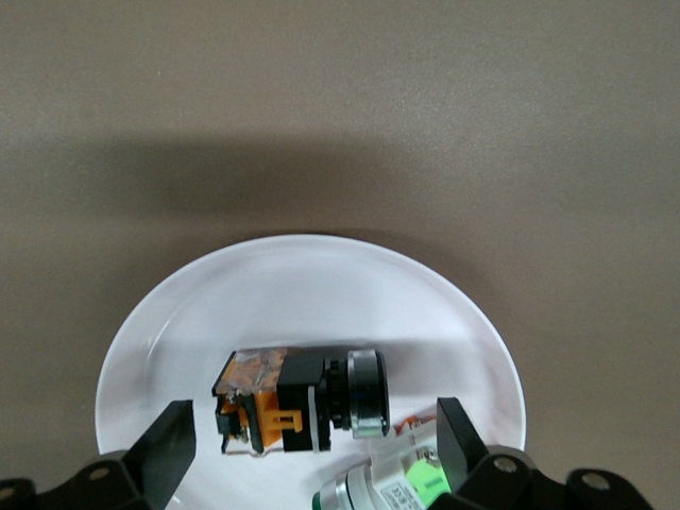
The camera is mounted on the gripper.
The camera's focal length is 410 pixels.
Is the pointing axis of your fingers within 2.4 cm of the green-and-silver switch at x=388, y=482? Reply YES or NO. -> NO
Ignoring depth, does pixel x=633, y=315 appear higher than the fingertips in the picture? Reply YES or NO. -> YES.
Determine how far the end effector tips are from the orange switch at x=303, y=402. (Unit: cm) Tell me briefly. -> That's about 1.1 cm.
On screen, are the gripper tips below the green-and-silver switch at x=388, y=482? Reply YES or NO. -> NO.
